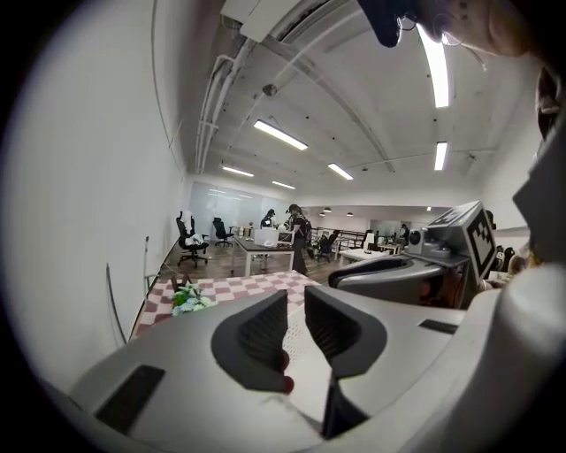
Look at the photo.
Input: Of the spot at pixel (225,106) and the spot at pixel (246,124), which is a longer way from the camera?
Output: The spot at pixel (246,124).
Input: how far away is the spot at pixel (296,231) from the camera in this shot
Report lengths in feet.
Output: 8.3 feet.
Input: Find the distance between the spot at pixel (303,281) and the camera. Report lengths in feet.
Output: 3.0 feet.
